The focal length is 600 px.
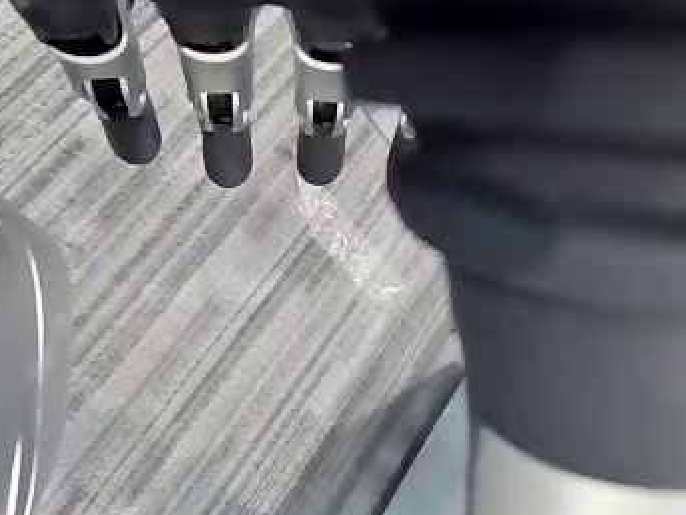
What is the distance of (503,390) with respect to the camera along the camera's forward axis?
0.211 feet

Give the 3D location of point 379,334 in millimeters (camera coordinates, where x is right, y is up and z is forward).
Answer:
(45, -98, 760)

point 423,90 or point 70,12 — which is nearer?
point 423,90

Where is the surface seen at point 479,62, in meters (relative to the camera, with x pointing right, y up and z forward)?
(0.011, 0.016, 0.053)

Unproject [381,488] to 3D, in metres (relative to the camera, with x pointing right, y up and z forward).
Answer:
(0.048, -0.295, 0.767)

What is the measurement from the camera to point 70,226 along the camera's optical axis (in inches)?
20.99

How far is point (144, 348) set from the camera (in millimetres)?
579

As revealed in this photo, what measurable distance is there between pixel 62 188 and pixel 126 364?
177mm

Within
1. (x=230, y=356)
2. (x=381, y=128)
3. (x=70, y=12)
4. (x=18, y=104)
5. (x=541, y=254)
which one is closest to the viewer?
(x=541, y=254)

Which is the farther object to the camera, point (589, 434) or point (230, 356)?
point (230, 356)

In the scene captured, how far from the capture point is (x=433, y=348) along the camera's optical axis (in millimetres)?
817

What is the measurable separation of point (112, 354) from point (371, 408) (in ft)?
1.103

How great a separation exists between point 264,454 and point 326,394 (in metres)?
0.102

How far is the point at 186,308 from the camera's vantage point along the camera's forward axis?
23.77 inches

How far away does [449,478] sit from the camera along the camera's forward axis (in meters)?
0.738

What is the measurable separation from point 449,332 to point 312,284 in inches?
9.30

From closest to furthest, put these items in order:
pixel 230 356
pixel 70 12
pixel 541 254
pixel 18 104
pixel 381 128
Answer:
1. pixel 541 254
2. pixel 70 12
3. pixel 18 104
4. pixel 230 356
5. pixel 381 128

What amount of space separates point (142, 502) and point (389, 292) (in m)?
0.376

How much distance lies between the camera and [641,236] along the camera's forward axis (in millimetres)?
50

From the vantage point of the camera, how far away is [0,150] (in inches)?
19.53

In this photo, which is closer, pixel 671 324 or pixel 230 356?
pixel 671 324

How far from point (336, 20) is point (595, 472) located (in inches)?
2.29

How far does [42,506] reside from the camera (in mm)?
525
